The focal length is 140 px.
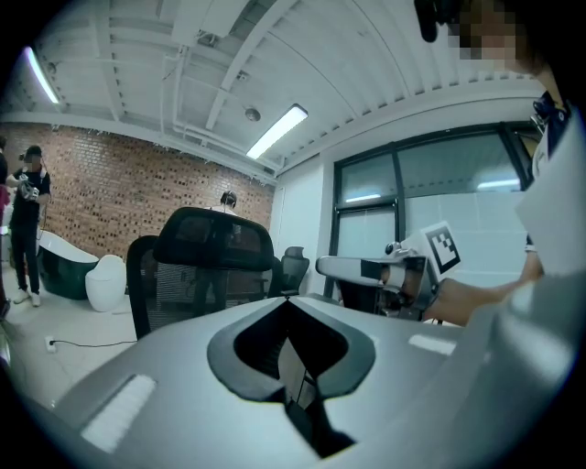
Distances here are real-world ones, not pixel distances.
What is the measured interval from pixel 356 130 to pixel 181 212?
6.900ft

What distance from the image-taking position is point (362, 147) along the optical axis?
171.0cm

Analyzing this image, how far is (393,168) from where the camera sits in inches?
58.39

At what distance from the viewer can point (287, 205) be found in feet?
8.27

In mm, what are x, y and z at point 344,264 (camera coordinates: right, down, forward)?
(65, 38, 153)

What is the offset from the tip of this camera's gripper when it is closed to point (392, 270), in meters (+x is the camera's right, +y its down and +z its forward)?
(0.108, -0.010, 0.022)

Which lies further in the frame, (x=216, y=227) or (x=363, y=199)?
(x=363, y=199)

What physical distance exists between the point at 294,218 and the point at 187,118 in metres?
2.47

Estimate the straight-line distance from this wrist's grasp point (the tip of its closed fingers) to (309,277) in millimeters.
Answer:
1789

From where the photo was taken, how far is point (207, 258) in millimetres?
363

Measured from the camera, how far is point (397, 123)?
1.14 m

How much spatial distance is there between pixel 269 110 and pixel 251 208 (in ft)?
5.67

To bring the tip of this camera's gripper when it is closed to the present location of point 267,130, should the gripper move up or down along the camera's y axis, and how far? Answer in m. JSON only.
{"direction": "up", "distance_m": 1.293}

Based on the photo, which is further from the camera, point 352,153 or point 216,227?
point 352,153

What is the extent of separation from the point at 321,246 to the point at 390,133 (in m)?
1.79

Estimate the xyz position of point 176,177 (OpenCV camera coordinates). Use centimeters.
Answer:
(-184.6, -89.5, 180.1)

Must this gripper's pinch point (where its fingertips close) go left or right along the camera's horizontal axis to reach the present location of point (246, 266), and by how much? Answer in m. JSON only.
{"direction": "left", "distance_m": 0.146}

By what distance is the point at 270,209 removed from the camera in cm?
294.6

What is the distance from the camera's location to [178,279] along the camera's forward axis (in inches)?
12.31

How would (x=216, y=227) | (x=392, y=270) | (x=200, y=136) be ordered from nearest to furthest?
(x=392, y=270) < (x=216, y=227) < (x=200, y=136)

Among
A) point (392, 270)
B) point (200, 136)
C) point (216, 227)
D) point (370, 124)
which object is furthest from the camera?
point (200, 136)

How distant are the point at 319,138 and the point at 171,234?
95.17 inches

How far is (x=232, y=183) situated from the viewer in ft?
7.95

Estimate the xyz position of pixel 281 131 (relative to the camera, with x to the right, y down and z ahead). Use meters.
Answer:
(-0.094, -1.205, 1.443)

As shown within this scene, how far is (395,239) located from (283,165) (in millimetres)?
2327

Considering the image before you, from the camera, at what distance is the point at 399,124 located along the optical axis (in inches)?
44.94
